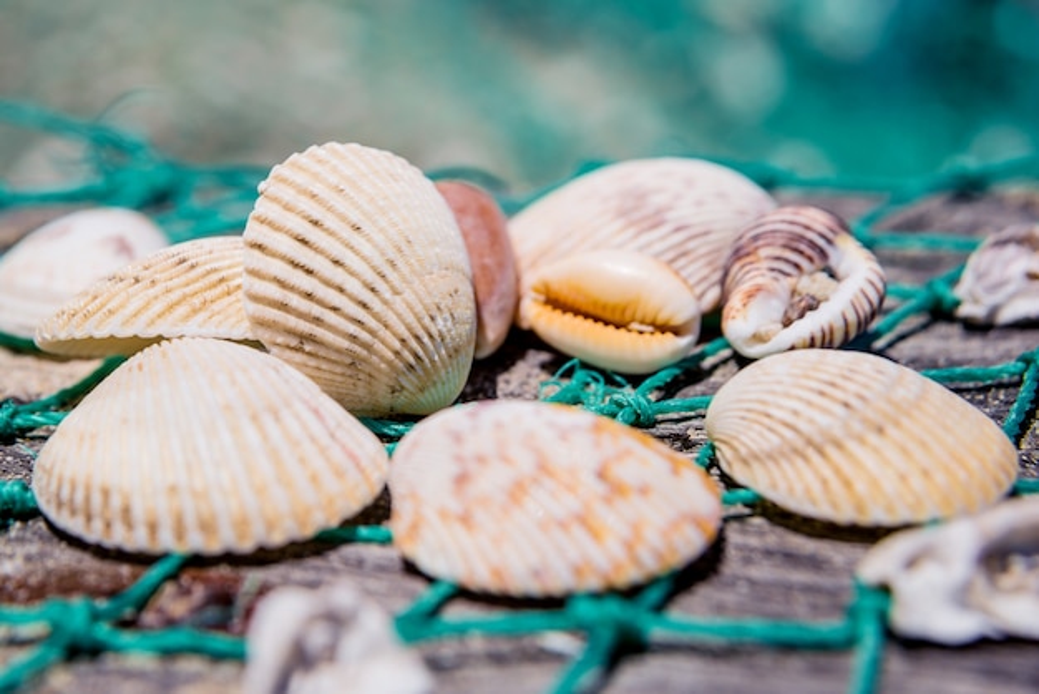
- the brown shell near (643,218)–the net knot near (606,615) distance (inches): 3.5
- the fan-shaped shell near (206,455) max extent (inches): 1.5
